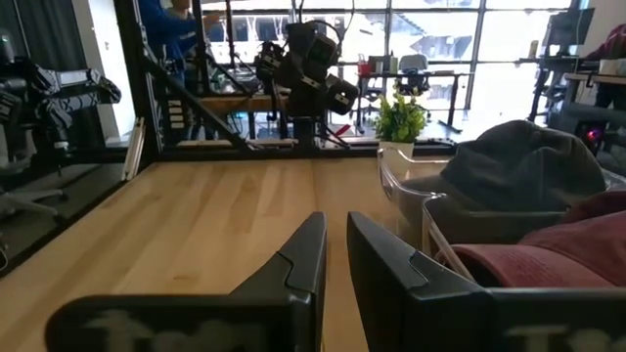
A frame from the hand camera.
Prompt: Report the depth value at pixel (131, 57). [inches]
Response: Looks like 25.7 inches.

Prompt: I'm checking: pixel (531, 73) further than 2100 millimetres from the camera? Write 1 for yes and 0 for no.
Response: 1

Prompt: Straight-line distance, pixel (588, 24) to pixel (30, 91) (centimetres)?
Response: Approximately 472.6 centimetres.

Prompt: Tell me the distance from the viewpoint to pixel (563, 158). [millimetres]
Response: 345 millimetres.

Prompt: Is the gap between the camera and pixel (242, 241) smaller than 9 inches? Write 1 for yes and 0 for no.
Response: 0

